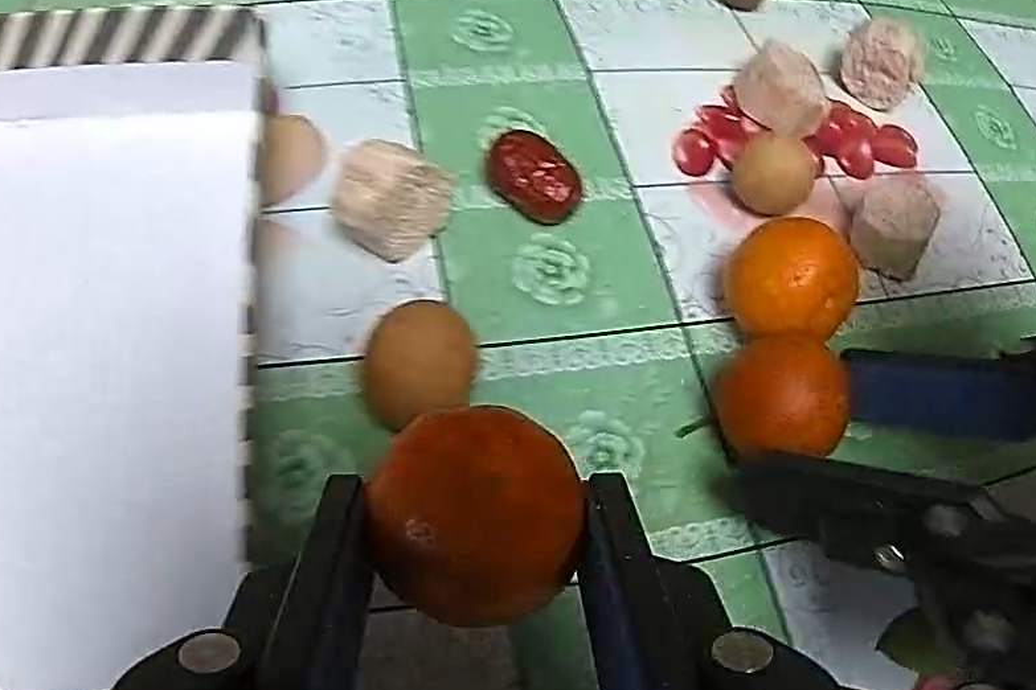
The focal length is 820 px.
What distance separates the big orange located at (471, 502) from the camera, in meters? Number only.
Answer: 0.104
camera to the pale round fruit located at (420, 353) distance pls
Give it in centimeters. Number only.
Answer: 16.8
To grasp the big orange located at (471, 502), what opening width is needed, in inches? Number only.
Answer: 1.2
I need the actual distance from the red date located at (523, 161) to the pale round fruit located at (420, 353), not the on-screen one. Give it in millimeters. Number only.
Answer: 67
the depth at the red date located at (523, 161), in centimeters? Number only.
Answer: 21.0
